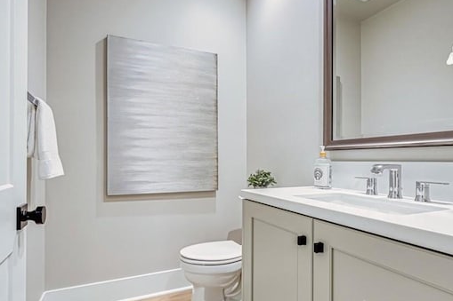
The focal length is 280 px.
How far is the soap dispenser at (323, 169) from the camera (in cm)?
152.3
